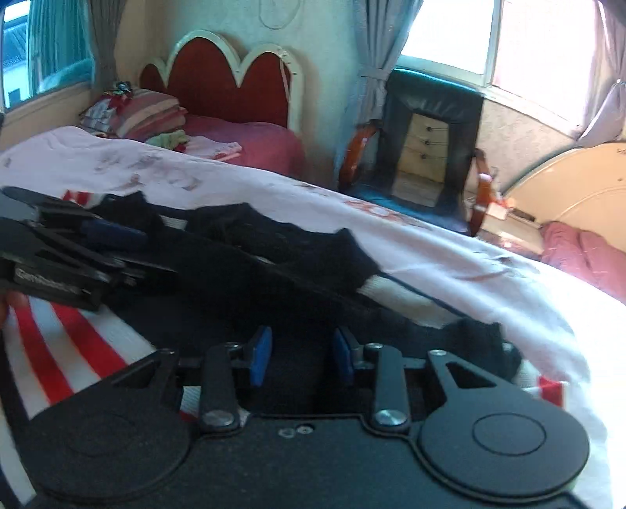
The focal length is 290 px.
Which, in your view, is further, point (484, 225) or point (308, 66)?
point (308, 66)

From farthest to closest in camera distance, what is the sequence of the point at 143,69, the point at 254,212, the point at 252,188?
the point at 143,69
the point at 252,188
the point at 254,212

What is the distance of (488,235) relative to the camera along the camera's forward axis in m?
1.050

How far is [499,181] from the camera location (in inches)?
45.31

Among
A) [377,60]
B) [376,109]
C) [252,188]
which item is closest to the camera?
[252,188]

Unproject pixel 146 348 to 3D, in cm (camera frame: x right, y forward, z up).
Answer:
(-8.9, 14.1, -4.6)

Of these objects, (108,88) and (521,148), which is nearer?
(521,148)

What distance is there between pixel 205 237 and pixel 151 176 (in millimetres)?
169

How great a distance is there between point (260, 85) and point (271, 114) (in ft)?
0.602

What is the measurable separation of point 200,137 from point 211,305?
138.3 cm

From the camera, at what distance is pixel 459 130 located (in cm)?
102.4

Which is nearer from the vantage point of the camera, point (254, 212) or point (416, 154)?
point (254, 212)

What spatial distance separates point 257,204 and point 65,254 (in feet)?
0.586

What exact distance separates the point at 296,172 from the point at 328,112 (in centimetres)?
36.7

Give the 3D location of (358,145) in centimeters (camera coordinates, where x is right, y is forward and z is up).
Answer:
(19.3, 100.6, 45.2)

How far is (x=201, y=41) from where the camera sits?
1.296 metres

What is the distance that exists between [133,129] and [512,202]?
194.1cm

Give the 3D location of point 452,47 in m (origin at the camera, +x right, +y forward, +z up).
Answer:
(0.674, 0.932, 1.012)

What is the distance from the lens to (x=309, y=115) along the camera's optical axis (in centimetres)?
140.2

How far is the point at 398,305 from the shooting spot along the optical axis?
186mm

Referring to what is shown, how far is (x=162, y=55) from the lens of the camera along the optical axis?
4.983ft

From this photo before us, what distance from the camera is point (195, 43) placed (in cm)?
131.4

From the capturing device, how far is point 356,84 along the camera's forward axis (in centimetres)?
115.0
